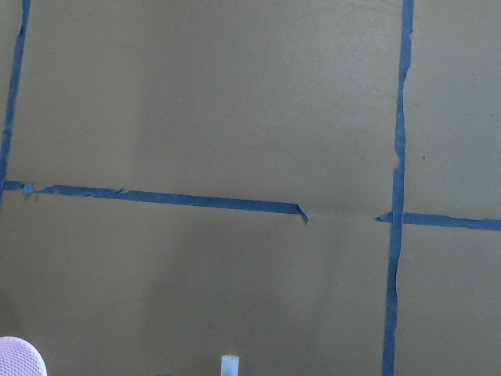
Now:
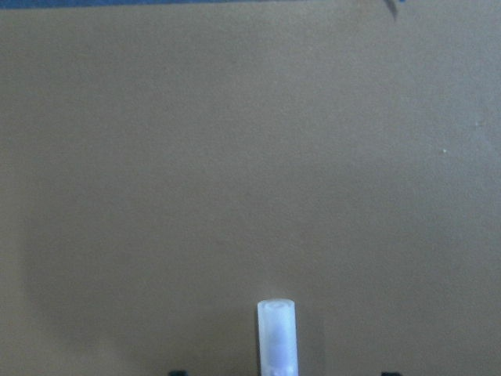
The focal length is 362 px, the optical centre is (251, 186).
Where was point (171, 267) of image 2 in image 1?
[185, 331]
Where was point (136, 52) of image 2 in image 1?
[183, 227]
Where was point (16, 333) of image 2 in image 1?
[111, 350]
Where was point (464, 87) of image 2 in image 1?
[336, 264]
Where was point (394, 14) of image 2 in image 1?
[306, 224]
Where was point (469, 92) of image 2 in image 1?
[339, 267]
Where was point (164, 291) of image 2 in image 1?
[180, 342]
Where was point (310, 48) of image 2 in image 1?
[263, 235]
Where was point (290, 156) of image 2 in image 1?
[247, 286]
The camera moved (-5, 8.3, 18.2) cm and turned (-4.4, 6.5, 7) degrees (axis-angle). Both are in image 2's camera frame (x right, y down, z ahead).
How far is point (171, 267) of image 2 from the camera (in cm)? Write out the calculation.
Same point in image 1: (185, 331)
Lens distortion: small
Corrected for the turn = (185, 331) rotated by (4.4, -6.5, -7) degrees = (161, 312)
Disparity in y = 312 - 267 = 45 px
Pixels from centre = 312 - 186 = 126 px
Depth = (focal length * move down - pixels from centre * move ahead) / disparity = (362 * 8.3 - 126 * 18.2) / 45 = (3004.6 - 2293.2) / 45 = 711.4 / 45 = 15.8 cm
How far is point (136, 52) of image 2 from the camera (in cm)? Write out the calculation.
Same point in image 1: (183, 227)
Lens distortion: small
Corrected for the turn = (183, 227) rotated by (4.4, -6.5, -7) degrees = (144, 210)
Disparity in y = 210 - 52 = 158 px
Pixels from centre = 210 - 186 = 24 px
Depth = (focal length * move down - pixels from centre * move ahead) / disparity = (362 * 8.3 - 24 * 18.2) / 158 = (3004.6 - 436.8) / 158 = 2567.8 / 158 = 16.3 cm
